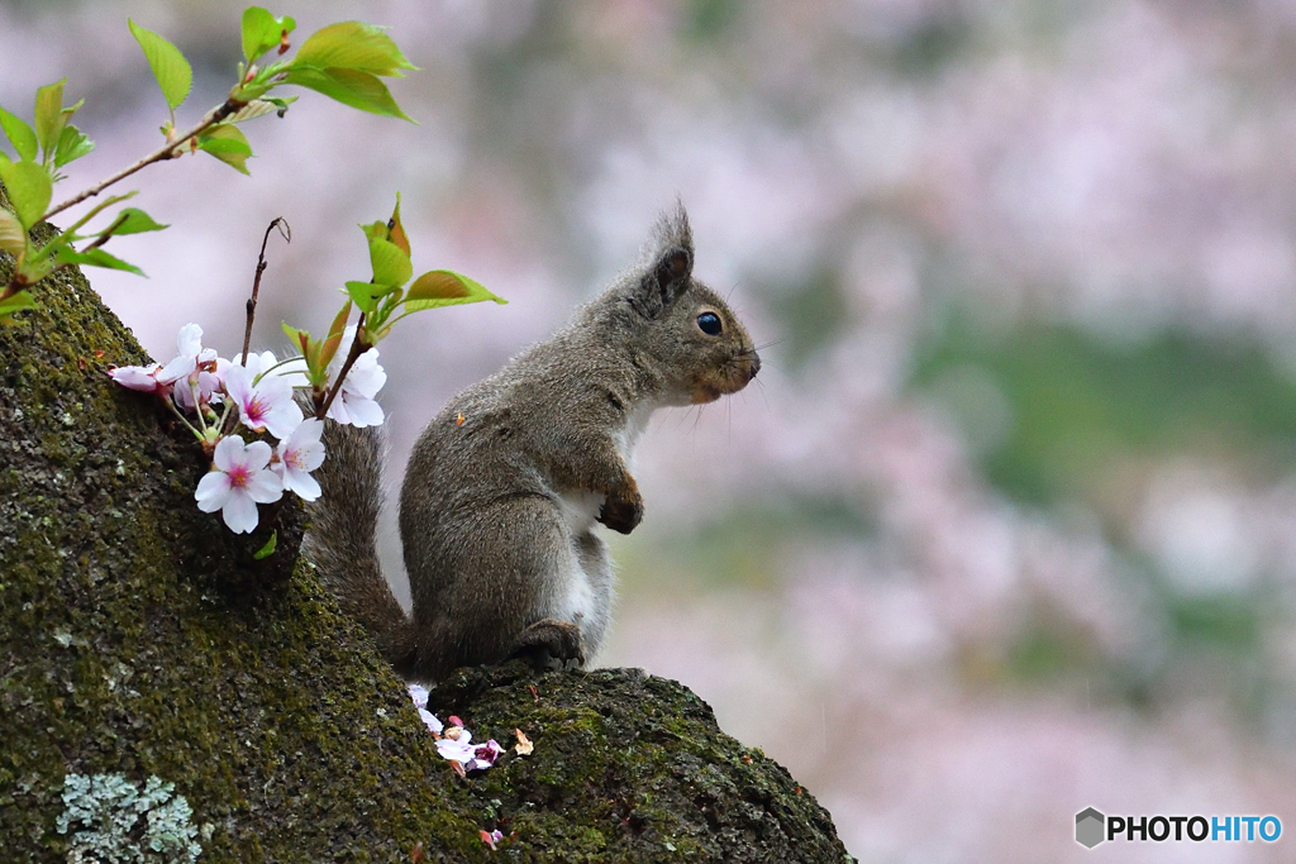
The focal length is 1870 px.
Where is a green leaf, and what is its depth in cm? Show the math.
Pixel: (347, 89)
Edges: (287, 68), (413, 120)
Apparent size = sqrt((413 - 287)^2 + (120 - 68)^2) = 136 px
Actual size ≈ 4.8 cm
Depth = focal length * actual size / apparent size = 1870 * 4.8 / 136 = 66.0 cm
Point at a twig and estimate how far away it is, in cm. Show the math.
Pixel: (152, 158)
Edges: (43, 220), (239, 104)
Apparent size = sqrt((239 - 43)^2 + (220 - 104)^2) = 228 px
Actual size ≈ 8.3 cm
Depth = focal length * actual size / apparent size = 1870 * 8.3 / 228 = 68.1 cm
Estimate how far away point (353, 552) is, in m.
1.002
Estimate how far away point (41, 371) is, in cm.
70.7
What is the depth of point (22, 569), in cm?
67.9
